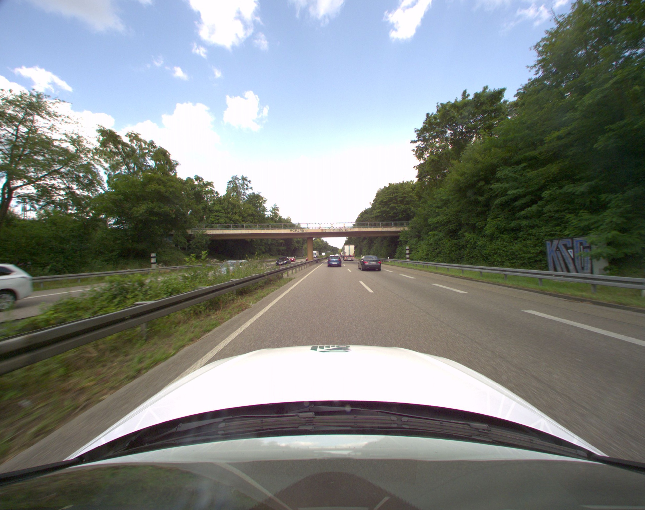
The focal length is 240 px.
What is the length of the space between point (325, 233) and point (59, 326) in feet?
134

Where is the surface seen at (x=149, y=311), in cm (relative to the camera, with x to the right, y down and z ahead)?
(-294, 95, 401)

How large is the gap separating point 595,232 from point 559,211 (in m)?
2.90

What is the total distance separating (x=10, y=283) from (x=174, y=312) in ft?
27.5

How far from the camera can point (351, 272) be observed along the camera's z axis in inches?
835

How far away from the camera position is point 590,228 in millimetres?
10991

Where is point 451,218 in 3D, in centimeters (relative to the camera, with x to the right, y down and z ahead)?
(1131, -317, 2187)

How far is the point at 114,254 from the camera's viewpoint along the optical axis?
23.4 m

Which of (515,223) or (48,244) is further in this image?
(48,244)

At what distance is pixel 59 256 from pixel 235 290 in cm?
1905

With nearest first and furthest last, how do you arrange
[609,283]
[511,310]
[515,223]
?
[511,310], [609,283], [515,223]

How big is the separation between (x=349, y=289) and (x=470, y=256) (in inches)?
565

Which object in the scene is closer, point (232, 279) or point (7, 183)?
point (232, 279)

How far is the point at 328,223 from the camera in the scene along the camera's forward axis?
41577 millimetres

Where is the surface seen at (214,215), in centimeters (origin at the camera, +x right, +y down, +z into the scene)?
(-2152, -725, 4625)

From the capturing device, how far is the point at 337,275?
17.8m

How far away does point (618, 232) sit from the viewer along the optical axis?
9.99 m

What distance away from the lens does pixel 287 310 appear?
663 cm

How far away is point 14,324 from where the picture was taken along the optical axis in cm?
358

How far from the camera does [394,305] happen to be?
23.5 feet

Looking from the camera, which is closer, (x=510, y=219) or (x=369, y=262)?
(x=510, y=219)

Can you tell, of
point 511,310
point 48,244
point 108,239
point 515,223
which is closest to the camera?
point 511,310

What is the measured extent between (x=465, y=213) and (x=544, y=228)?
685 cm
